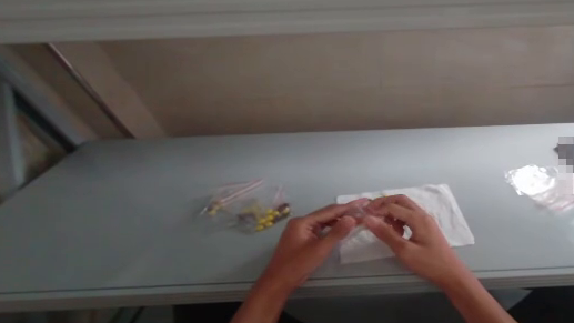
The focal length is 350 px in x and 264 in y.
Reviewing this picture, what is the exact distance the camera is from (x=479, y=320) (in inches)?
12.73

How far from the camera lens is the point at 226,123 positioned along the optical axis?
1.071 metres

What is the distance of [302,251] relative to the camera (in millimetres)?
417

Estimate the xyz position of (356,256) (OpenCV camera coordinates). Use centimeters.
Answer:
(8.8, 16.0, 45.9)

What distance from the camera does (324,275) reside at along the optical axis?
471mm

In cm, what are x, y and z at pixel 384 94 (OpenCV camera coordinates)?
(25.6, -23.8, 91.5)

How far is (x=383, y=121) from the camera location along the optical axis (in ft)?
3.226

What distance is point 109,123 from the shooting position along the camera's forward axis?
97.3cm

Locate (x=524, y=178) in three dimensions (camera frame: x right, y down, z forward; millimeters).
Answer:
(369, 41, 486)

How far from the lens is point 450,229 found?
17.66 inches

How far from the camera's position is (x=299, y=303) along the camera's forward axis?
0.592 m

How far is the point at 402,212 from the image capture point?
1.299 ft
